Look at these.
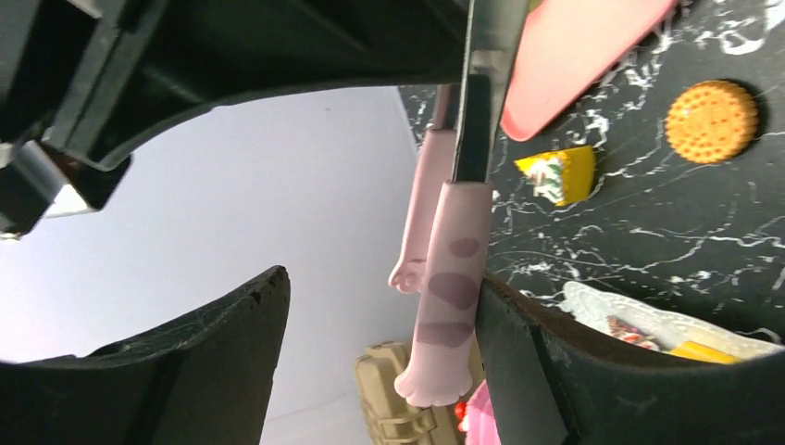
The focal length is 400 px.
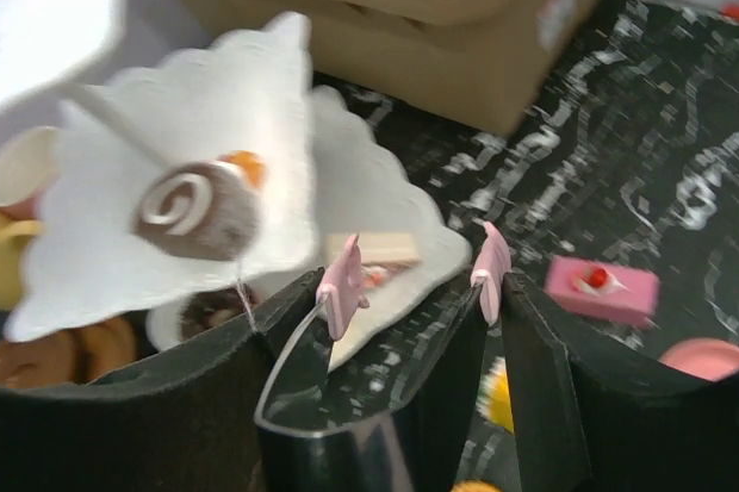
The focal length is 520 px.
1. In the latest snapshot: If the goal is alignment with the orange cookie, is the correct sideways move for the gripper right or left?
left
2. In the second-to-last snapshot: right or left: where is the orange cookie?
right
